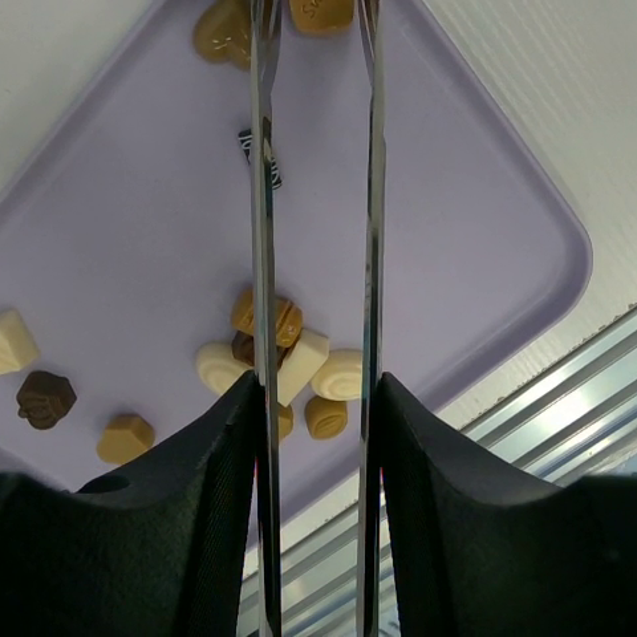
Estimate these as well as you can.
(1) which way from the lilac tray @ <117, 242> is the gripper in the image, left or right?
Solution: right
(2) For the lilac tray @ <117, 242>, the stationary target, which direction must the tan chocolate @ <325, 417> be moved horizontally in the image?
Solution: left
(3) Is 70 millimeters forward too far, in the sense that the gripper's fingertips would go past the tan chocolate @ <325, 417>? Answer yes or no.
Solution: yes
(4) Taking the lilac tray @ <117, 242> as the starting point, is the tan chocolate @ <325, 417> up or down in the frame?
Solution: down
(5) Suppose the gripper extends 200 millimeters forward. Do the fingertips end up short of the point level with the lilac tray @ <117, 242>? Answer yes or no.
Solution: no
